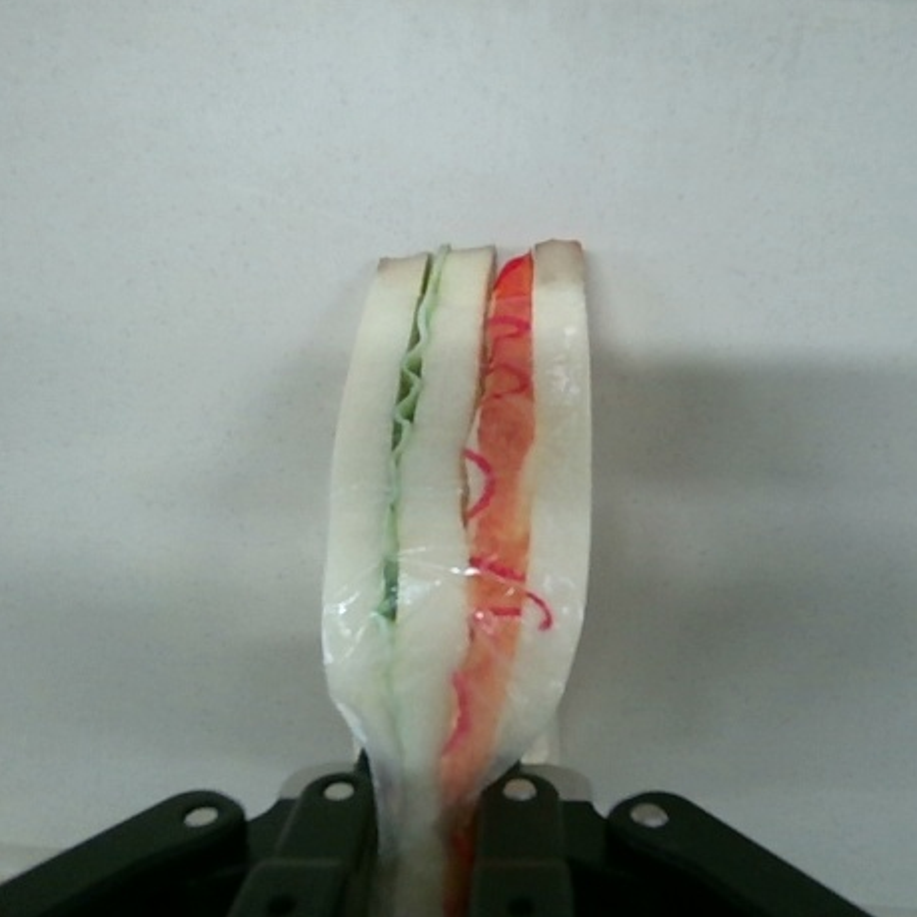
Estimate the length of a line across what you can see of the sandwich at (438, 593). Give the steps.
Physical span ~ 4.4 cm
Endpoints: (322, 588), (585, 600)
Span in the image = sqrt((585 - 322)**2 + (600 - 588)**2) = 263 px
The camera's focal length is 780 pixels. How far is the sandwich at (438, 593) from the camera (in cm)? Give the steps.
Depth = focal length * physical span / span in the image = 780 * 4.4 / 263 = 13.0 cm
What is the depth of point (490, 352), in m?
0.151
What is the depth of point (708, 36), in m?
0.167
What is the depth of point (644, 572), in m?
0.202
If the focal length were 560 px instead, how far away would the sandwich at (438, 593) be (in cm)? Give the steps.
Depth = focal length * physical span / span in the image = 560 * 4.4 / 263 = 9.4 cm
